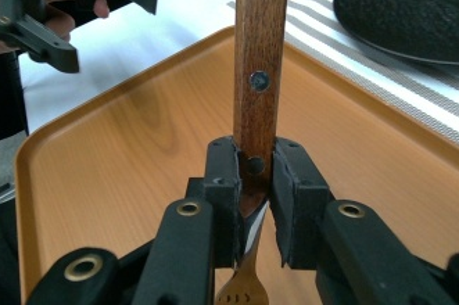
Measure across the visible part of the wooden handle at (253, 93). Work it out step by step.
True span ≈ 1.1 cm
Edges: (234, 92), (277, 95)
Span in pixels = √((277 - 234)² + (95 - 92)²) = 43 px
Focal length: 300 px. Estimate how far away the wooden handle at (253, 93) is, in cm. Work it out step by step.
Distance = focal length · true span / span in pixels = 300 · 1.1 / 43 = 7.7 cm
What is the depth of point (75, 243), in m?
0.211
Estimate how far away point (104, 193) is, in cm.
23.3
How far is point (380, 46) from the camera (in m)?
0.236
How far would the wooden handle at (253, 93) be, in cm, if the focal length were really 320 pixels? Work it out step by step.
Distance = focal length · true span / span in pixels = 320 · 1.1 / 43 = 8.2 cm
